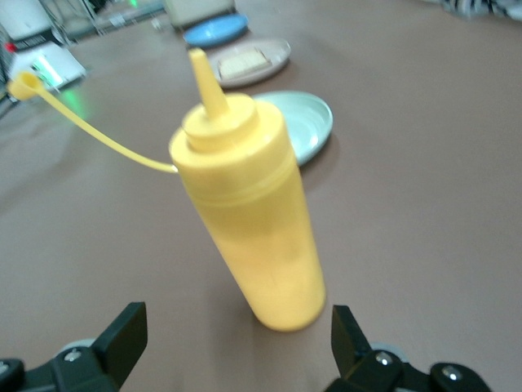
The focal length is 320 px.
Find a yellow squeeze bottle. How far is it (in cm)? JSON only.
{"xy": [231, 149], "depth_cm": 14.2}
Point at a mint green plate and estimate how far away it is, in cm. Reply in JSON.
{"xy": [308, 118], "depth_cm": 45.0}
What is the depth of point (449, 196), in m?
0.30
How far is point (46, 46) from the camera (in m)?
0.91
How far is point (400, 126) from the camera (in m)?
0.40
